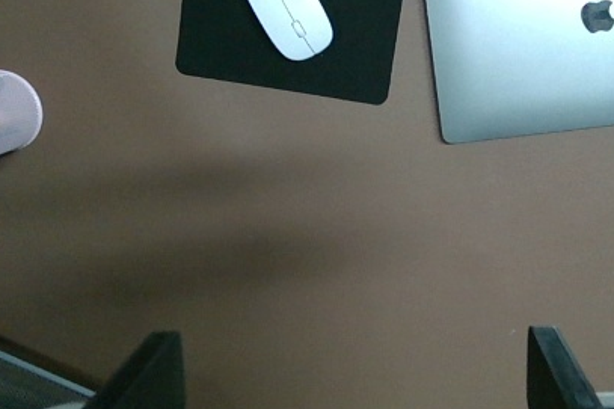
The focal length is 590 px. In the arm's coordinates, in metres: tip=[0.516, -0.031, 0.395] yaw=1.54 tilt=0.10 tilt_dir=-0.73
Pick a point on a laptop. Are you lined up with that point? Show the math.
Laptop: at (599, 8)
Spot straight below the gripper: (412, 117)
Gap right in the image ≈ 0.172 m
Gap up in the image ≈ 0.098 m
Image right, in the arm's axes = (cos(yaw), sin(yaw)) = (cos(1.54), sin(1.54)) = (0.031, 1.000)
Image up, in the arm's axes = (-sin(yaw), cos(yaw)) = (-1.000, 0.031)
Move = gap right × image right + gap up × image up = 0.172 × (0.031, 1.000) + 0.098 × (-1.000, 0.031) = (-0.093, 0.175) m
Goal = tip + move = (0.516, -0.031) + (-0.093, 0.175) = (0.423, 0.144) m
Distance to move = √((-0.093)² + 0.175²) = 0.198 m
Lined up (within 0.02 m)? 0.198 ≥ 0.02, so no
